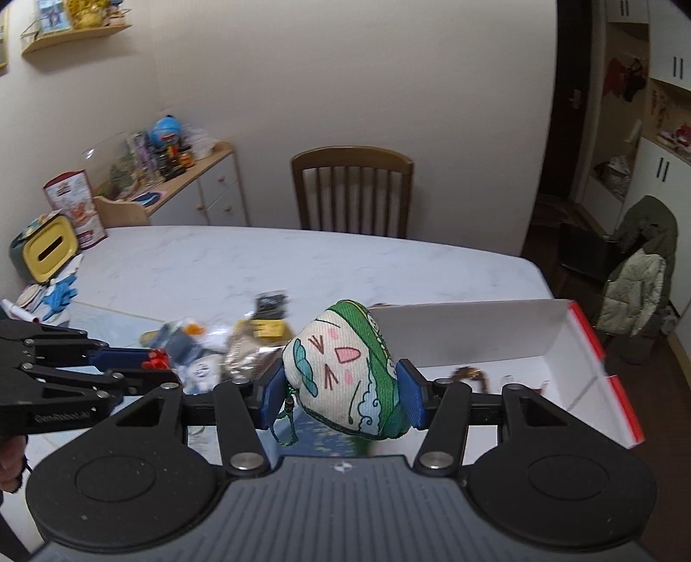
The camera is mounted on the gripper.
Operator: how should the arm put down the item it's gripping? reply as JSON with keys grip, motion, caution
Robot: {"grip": "light, just enough that it doesn't slip", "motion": "lower slowly over a clear spot, then open the fingers", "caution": "keep the loose cord clear of the fingers"}
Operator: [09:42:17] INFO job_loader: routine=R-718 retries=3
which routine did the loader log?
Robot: R-718
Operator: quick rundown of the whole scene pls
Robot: Looks like a room at home with a big white table, loose items piled on it and an open white box with red edges. A wooden chair is on the far side, with a cluttered cabinet to the left and jackets draped over a seat to the right. Two grippers are in view, one in front and part of another at the left.
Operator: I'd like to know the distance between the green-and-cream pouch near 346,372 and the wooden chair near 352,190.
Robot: 116 centimetres
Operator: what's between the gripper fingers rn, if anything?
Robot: It's holding a soft-looking pouch with a cartoon face printed on it.
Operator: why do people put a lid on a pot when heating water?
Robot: It traps heat, so it boils faster.
